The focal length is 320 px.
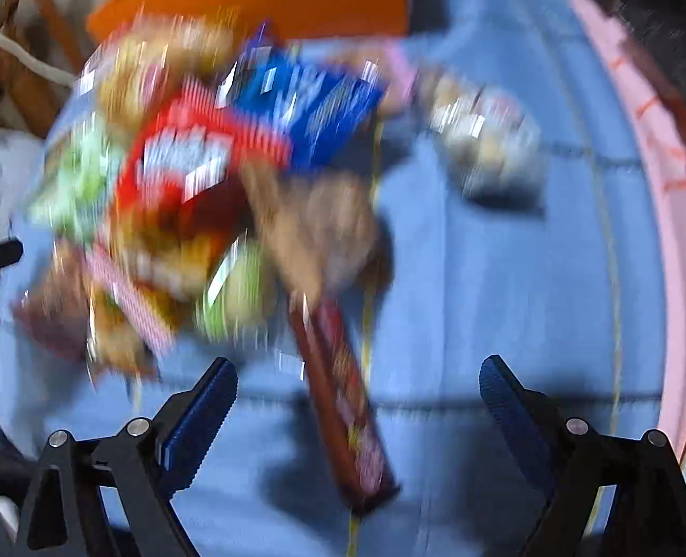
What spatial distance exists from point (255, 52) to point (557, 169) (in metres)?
0.22

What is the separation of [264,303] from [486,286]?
0.12 meters

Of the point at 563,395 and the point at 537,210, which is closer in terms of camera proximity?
the point at 563,395

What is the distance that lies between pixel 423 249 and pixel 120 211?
174 millimetres

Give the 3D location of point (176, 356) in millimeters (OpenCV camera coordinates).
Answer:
(-116, 54, 199)

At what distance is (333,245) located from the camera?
0.14 meters

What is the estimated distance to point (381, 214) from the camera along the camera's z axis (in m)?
0.20

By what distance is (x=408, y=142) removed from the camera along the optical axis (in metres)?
0.21

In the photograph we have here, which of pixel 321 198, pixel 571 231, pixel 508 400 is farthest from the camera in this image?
pixel 571 231

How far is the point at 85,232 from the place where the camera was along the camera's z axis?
0.529 ft

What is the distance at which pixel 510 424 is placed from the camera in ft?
0.26

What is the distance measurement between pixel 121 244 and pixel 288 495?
0.17 meters

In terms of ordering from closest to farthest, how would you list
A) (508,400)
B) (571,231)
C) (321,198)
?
(508,400), (321,198), (571,231)

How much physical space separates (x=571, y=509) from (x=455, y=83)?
7.84 inches

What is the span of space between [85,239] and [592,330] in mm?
331

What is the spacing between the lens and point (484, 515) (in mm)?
141

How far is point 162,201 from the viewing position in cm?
13.7

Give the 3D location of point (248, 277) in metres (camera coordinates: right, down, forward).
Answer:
(-0.047, 0.000, 0.156)

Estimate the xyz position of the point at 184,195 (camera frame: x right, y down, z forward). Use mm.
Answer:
(-75, -39, 137)

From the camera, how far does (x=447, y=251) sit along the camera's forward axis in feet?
0.61

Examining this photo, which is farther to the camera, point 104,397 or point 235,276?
point 104,397

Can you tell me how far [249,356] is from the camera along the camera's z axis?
0.623 feet

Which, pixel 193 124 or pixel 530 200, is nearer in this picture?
pixel 193 124
